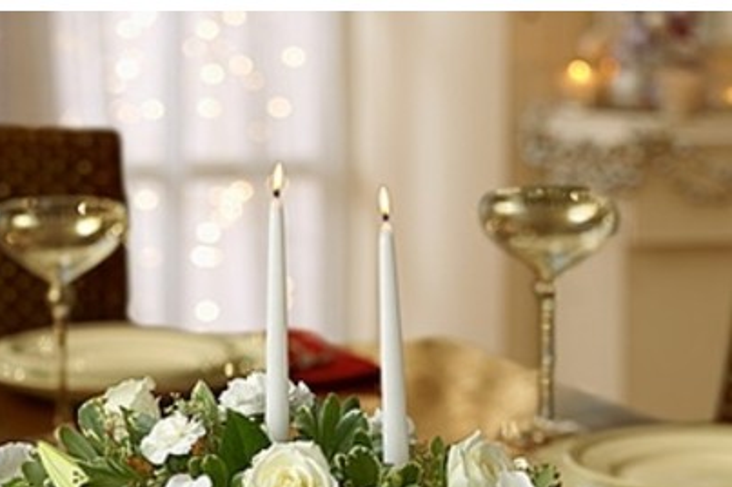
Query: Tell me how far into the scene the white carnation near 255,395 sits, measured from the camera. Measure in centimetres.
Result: 242.8 cm
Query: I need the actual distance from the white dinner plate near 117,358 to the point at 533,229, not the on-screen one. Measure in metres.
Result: 0.554 m
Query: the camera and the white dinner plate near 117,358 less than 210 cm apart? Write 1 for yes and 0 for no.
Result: 0
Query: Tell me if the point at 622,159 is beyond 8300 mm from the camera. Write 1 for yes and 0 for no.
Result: 0
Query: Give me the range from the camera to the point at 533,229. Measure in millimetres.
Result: 3209 mm
